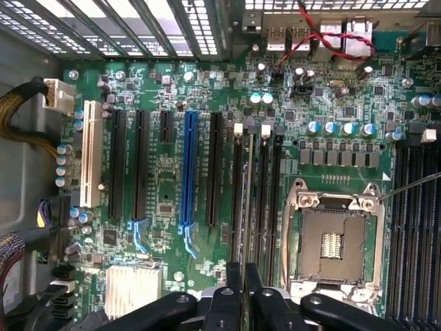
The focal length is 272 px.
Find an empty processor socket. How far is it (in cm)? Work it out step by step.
Pixel: (335, 240)
Edges: (329, 282), (334, 210)
Apparent span = √((334 − 329)² + (282 − 210)²) = 72 px
Physical span ≈ 5.7 cm
Depth = focal length × physical span ÷ apparent span = 272 × 5.7 ÷ 72 = 21.5 cm
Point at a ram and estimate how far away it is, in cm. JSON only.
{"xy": [246, 200], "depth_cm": 21.6}
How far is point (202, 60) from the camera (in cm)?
22.1
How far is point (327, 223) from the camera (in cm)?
21.3
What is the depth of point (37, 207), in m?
0.220
